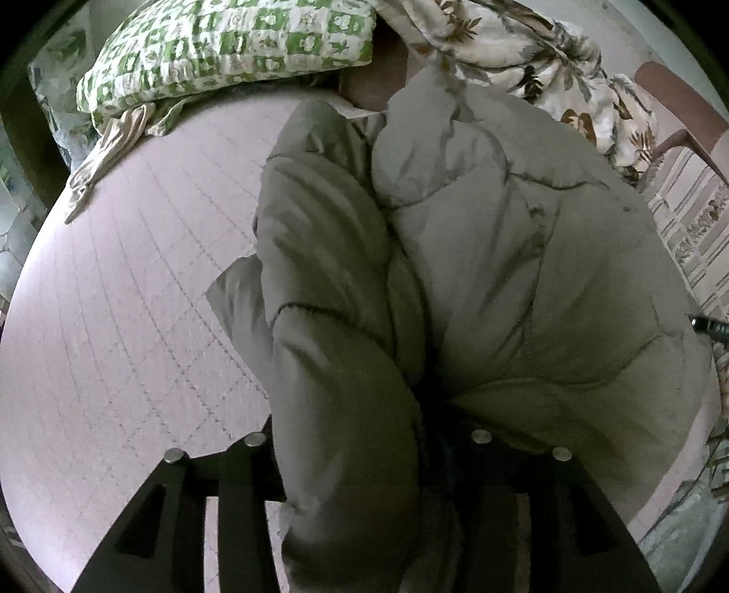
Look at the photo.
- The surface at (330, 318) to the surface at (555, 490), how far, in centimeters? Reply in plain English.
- It comes to 8.3 cm.
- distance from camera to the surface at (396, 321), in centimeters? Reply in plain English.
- Estimated at 10.3 cm.
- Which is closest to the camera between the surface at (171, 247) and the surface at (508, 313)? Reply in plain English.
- That's the surface at (508, 313).
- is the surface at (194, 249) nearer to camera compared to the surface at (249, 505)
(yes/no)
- No
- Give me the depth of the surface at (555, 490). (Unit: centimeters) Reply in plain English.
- Around 4.9 cm.
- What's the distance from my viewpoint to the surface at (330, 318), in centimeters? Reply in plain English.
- Estimated at 8.5 cm.
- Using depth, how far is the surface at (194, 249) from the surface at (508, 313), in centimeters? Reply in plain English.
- ~23.2 cm
